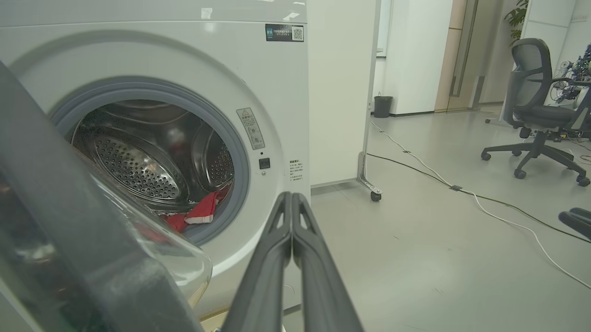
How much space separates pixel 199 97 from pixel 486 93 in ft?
13.99

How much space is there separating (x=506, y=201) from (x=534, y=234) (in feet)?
0.92

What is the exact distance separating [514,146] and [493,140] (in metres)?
0.54

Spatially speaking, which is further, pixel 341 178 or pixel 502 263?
pixel 341 178

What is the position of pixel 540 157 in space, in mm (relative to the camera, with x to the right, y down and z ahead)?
(1877, -151, 1646)

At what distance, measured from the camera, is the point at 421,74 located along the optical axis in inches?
113.32

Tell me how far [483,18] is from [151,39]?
3.97 meters

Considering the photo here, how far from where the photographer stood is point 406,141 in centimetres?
209.5

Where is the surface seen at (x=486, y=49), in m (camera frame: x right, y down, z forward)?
(2.585, -1.734, 2.927)

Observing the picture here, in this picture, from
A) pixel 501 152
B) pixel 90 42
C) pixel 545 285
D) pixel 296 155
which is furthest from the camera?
pixel 501 152

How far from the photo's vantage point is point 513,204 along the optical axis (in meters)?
1.10

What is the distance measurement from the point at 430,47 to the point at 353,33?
2.47 metres

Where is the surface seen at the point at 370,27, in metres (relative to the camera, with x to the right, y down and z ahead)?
(0.328, -0.662, 0.977)

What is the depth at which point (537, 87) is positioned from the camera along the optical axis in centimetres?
133.8

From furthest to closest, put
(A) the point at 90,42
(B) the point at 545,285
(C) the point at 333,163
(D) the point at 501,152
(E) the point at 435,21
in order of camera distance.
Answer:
(E) the point at 435,21 → (D) the point at 501,152 → (C) the point at 333,163 → (B) the point at 545,285 → (A) the point at 90,42

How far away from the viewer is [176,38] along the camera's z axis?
30.7 cm

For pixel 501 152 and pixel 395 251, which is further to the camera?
pixel 501 152

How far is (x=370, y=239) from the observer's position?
3.020 feet

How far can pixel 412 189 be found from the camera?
128.0 centimetres

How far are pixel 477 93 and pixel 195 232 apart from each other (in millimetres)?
4145

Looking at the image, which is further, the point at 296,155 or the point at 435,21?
the point at 435,21

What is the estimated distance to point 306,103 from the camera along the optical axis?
0.42 m

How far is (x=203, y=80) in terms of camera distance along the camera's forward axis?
0.35 m
